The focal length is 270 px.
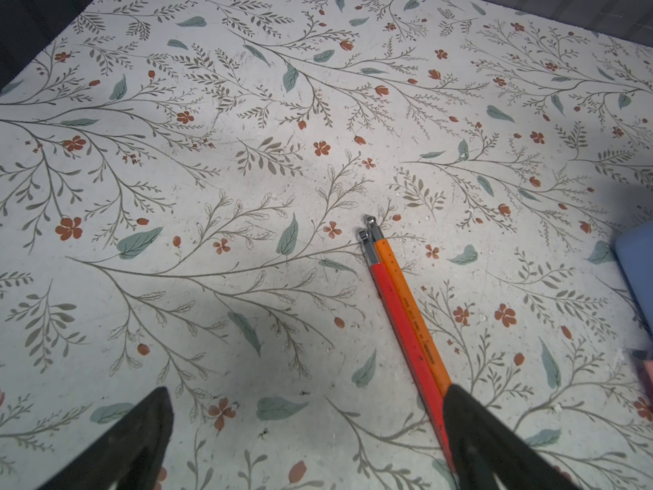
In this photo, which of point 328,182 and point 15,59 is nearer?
point 328,182

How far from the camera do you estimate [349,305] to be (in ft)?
0.665

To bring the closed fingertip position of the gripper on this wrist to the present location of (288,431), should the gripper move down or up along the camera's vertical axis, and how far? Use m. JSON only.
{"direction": "down", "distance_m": 0.055}

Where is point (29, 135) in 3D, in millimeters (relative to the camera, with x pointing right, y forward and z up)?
(-248, 211, 85)

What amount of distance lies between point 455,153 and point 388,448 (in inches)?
9.68

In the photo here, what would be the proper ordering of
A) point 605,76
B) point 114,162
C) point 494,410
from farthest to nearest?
point 605,76, point 114,162, point 494,410

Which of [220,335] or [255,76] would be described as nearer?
[220,335]

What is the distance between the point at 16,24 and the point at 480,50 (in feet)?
1.707

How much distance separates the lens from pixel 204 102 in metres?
0.255

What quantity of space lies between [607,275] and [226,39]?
42.4cm

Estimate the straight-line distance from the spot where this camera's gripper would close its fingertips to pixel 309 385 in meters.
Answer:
0.090

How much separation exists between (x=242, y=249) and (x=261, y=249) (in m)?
0.014

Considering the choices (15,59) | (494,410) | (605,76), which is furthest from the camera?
(605,76)

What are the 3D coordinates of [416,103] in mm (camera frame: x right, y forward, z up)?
(95, 302, 141)

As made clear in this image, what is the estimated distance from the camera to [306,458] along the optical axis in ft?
0.530

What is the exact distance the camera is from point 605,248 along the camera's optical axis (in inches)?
10.44

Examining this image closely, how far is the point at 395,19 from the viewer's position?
1.183 ft

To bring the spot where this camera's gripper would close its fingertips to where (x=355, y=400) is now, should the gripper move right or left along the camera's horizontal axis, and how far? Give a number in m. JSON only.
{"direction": "right", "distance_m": 0.026}

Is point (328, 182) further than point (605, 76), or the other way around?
point (605, 76)

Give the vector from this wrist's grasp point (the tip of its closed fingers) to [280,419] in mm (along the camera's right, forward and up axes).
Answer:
(-21, 73, -49)

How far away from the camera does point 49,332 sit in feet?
0.531

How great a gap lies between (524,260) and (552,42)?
1.103ft

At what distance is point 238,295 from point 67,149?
0.187 m

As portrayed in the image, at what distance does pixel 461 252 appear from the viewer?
0.238m

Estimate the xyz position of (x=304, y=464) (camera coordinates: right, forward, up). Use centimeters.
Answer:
(-1.4, 16.1, -12.0)

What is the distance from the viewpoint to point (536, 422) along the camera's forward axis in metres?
0.194

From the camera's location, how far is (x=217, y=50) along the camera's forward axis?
28.6 centimetres
